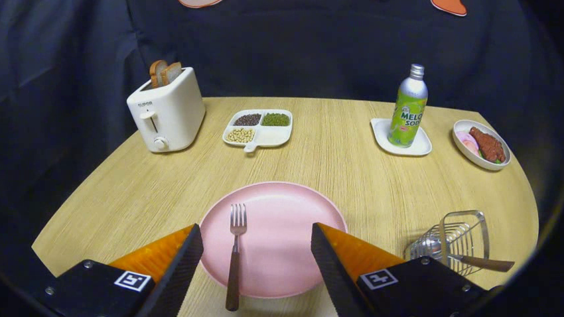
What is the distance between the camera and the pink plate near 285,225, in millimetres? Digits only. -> 302
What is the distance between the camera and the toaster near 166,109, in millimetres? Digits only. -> 381
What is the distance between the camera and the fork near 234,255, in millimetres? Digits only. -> 251
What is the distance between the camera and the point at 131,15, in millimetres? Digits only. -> 542
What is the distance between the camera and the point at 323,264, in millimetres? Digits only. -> 118
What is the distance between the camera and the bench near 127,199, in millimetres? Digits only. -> 343
